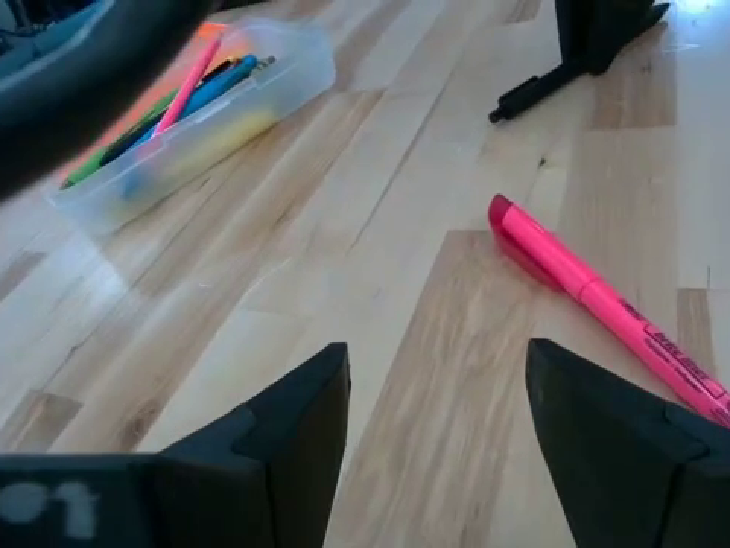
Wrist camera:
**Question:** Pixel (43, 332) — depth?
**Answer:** Maybe 26.7cm.

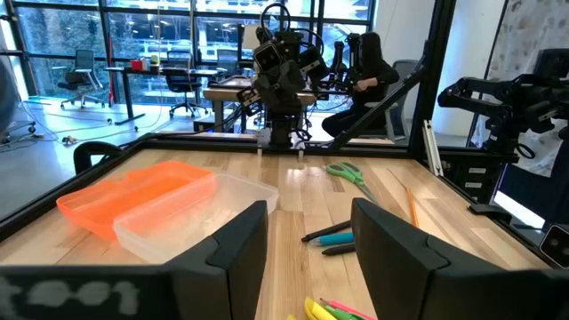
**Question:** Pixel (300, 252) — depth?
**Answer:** Maybe 38.4cm.

